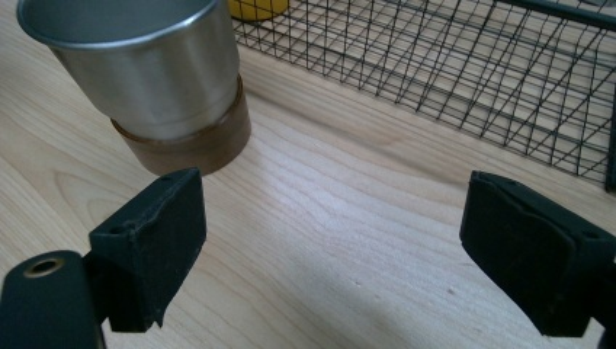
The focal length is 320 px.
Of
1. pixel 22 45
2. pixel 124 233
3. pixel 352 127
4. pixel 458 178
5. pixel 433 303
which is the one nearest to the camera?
pixel 124 233

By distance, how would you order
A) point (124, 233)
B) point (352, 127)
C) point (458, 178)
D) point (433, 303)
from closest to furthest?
point (124, 233) < point (433, 303) < point (458, 178) < point (352, 127)

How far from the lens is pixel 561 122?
172 millimetres

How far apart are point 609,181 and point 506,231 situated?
0.146 m

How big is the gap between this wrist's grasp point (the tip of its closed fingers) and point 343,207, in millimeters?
52

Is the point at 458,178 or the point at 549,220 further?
the point at 458,178

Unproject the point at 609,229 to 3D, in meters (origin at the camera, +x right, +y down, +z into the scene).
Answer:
(0.147, 0.027, 0.153)

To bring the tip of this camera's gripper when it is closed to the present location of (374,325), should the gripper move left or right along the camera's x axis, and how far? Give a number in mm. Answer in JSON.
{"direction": "right", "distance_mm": 19}

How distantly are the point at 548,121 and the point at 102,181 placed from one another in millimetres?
263

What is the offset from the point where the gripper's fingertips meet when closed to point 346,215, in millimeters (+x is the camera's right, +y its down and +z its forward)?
(11, 14, 47)

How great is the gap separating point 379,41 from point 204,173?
161 mm

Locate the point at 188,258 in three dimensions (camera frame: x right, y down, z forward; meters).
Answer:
(-0.030, 0.021, 0.080)

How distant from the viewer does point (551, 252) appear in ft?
0.205

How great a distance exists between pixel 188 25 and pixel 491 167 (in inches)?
6.47

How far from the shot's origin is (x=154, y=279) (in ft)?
0.213

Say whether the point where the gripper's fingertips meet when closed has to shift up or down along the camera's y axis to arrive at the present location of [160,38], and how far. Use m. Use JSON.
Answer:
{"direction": "up", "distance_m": 0.052}

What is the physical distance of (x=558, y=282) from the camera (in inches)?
2.40

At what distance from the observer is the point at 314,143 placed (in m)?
0.185

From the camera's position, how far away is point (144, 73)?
0.369 ft

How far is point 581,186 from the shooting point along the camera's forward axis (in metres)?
0.166

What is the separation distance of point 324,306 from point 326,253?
0.077 feet

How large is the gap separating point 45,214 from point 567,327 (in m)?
0.212

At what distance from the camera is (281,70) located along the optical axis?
0.726ft

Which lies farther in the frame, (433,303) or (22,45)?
(22,45)

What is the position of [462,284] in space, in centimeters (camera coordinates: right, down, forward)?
(6.9, 4.9, 14.0)

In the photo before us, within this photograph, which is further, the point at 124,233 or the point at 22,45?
the point at 22,45

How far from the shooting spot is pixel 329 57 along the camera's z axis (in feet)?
0.745
